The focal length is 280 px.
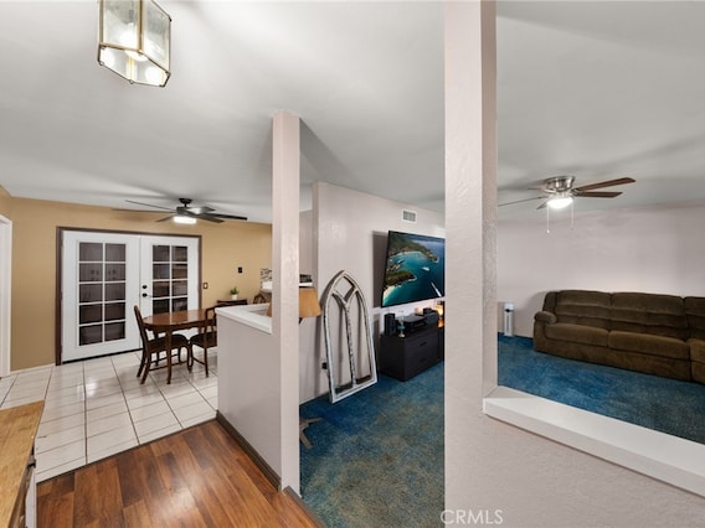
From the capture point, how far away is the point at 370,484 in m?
1.85

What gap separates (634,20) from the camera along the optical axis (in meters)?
1.00

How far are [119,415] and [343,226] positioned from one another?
2.87 m

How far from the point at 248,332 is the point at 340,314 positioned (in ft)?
4.42

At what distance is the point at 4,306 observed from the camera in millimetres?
3720

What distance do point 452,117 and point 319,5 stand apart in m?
0.66

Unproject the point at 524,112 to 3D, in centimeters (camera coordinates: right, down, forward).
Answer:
(107, -94, 164)

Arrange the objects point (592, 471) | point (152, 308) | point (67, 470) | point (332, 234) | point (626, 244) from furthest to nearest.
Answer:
point (152, 308)
point (626, 244)
point (332, 234)
point (67, 470)
point (592, 471)

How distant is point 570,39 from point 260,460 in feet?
9.56

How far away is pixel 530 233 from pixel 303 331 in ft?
15.2

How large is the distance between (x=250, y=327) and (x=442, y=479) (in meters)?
1.72

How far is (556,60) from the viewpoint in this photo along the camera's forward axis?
1214 mm

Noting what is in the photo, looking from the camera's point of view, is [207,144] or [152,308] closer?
[207,144]

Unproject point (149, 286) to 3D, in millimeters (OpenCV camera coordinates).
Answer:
(-3368, 386, 4846)

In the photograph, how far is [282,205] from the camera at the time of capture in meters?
1.75

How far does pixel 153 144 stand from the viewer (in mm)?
2233

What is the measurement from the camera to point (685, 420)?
2340mm

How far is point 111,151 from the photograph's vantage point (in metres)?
2.38

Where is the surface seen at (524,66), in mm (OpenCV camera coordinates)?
(824, -942, 1264)

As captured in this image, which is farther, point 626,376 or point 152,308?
point 152,308

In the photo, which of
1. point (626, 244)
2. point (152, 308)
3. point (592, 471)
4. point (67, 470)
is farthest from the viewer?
point (152, 308)

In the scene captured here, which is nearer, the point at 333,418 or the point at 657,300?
the point at 333,418

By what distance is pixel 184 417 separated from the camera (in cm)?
271
